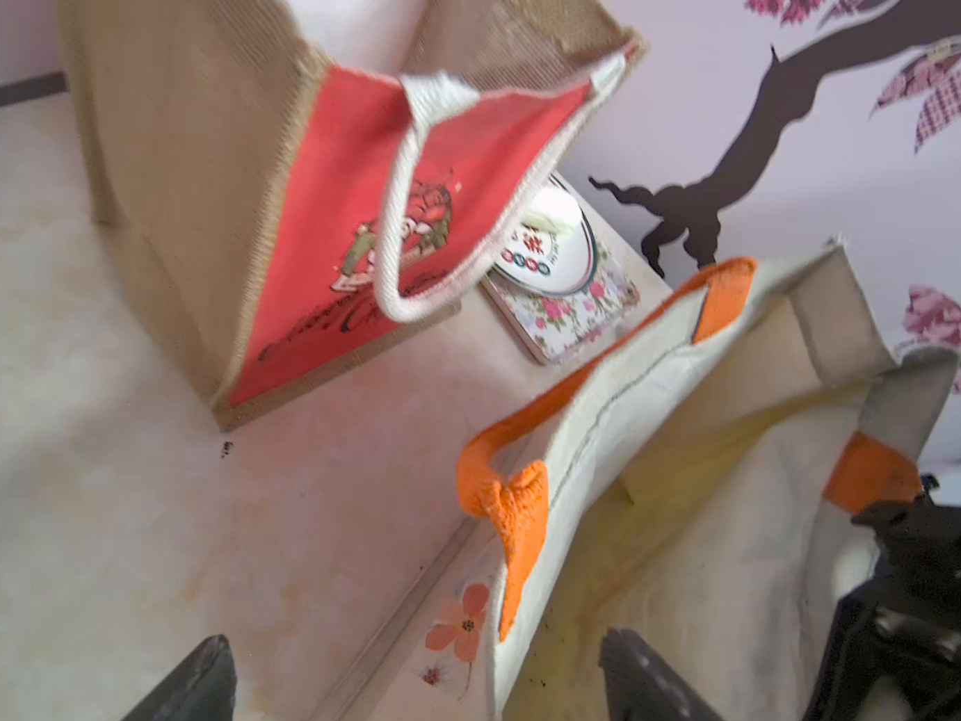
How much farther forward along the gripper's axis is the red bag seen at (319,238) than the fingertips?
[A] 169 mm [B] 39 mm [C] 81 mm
[A]
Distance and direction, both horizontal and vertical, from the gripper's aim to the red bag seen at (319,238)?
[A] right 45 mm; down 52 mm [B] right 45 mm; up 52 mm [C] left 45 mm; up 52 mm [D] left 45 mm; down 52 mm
[C]
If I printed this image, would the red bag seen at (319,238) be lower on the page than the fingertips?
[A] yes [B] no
[B]
